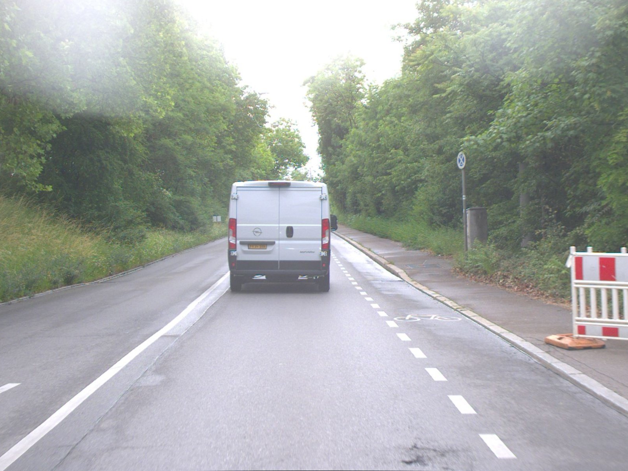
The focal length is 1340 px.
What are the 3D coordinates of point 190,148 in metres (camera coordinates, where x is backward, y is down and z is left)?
(-64.10, -4.13, 5.88)

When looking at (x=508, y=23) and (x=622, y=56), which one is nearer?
(x=622, y=56)

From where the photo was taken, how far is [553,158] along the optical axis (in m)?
28.3

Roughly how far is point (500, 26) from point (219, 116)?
41389 mm

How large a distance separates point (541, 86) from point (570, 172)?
4.35m

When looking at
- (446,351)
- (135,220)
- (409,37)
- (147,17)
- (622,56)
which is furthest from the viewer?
(135,220)

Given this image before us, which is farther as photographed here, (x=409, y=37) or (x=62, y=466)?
(x=409, y=37)

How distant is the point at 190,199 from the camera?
7711 cm

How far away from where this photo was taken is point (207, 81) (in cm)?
6952

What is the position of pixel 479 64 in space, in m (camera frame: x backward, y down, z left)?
(-31.77, -4.02, -3.92)

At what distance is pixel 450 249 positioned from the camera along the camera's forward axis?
41520 millimetres

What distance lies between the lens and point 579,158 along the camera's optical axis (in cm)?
2793

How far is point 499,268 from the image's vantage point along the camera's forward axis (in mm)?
29945

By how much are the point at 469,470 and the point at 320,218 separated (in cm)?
1780

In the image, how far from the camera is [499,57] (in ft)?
97.0

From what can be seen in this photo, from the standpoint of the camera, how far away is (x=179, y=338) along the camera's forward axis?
16.2 metres

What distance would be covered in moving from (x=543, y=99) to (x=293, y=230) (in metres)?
5.30

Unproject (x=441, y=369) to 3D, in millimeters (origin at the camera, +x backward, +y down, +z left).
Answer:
(-13124, 1302, -1240)

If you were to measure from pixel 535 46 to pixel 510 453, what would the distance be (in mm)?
18280

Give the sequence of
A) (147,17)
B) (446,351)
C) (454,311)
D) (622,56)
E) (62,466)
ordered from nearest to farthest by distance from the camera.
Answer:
1. (62,466)
2. (446,351)
3. (454,311)
4. (622,56)
5. (147,17)

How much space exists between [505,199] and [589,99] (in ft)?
30.5

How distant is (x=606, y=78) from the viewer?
73.1 ft
